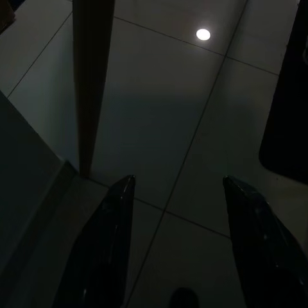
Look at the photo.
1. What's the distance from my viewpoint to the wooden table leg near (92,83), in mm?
395
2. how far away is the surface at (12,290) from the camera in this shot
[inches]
24.2
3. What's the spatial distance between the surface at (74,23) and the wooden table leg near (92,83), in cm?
8.8
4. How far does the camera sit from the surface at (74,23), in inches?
12.9
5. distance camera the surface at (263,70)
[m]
0.900
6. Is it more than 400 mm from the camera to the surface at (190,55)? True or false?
True.
